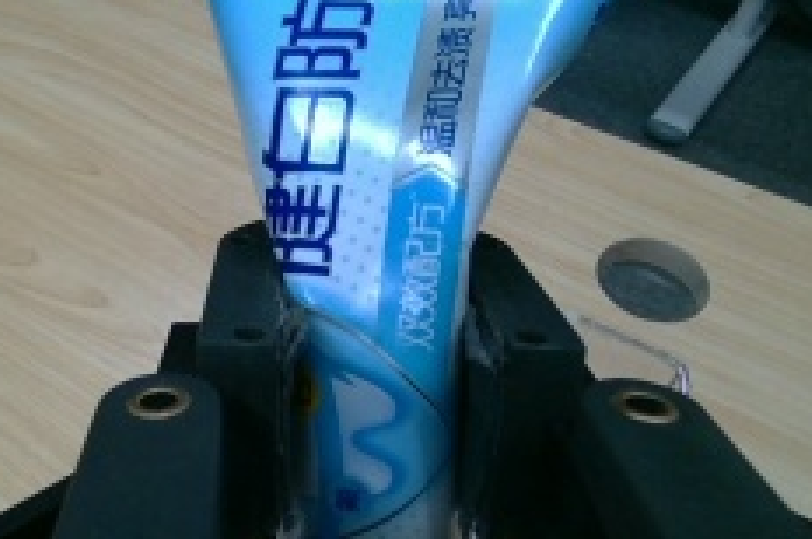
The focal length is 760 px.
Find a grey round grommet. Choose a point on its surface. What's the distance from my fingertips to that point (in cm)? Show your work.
Where the fingertips would meet: pixel (355, 317), depth ≈ 11.2 cm
Grey round grommet: pixel (649, 274), depth ≈ 35.3 cm
Ahead = object depth - fingertip depth = 35.3 - 11.2 = 24.1 cm
Right of the fingertips ≈ 15.6 cm
Down from the fingertips ≈ -0.2 cm
Straight-line distance = √(ahead² + right² + down²) = √(24.1² + 15.6² + (-0.2)²) = 28.7 cm
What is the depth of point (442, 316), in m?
0.09
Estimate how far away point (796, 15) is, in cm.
149.6
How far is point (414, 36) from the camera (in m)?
0.08
